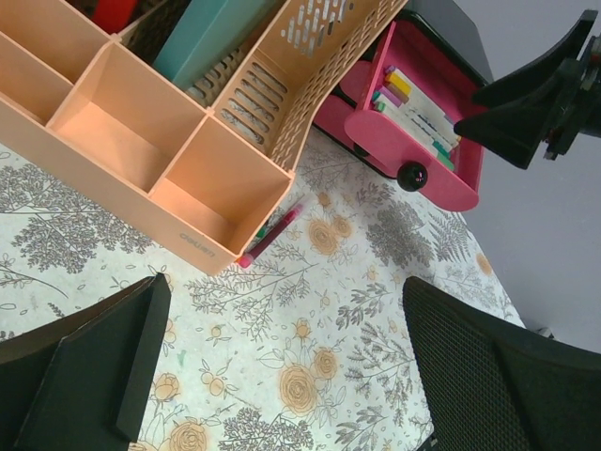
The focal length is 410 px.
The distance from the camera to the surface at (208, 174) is 13.4 in.
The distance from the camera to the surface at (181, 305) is 12.3 in.
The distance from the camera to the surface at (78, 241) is 11.2 in.
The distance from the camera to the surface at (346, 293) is 17.2 in.
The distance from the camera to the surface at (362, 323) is 17.0 in.
